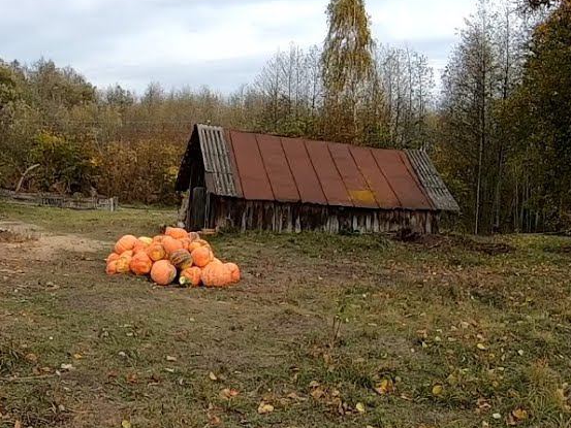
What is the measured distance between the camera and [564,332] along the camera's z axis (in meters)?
8.17

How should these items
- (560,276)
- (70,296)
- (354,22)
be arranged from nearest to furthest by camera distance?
(70,296) < (560,276) < (354,22)

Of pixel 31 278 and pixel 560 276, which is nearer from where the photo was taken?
pixel 31 278

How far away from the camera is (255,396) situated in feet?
18.6

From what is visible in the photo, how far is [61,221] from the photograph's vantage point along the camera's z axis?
2337 cm

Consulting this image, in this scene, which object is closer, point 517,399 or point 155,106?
point 517,399

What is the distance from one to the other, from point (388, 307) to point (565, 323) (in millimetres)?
2102

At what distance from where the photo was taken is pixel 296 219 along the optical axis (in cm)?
1859

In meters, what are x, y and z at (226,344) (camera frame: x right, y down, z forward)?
(-0.65, 1.40, 7.16)

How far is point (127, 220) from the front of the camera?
25421mm

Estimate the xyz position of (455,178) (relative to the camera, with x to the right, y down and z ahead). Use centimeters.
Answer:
(670, -144, 2781)

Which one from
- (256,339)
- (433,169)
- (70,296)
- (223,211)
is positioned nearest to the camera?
(256,339)

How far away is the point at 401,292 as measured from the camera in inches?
421

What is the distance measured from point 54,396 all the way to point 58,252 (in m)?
9.13

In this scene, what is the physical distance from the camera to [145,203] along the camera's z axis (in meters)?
37.9

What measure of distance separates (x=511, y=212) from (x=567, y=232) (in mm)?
2327

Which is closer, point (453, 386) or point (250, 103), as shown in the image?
point (453, 386)

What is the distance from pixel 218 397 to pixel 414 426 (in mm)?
1545

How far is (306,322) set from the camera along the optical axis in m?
8.34

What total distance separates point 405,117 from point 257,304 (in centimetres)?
2301

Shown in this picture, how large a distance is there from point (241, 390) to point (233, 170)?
42.6 feet

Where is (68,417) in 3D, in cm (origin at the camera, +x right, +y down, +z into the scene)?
(-166, 156, 497)

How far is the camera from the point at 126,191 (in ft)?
123
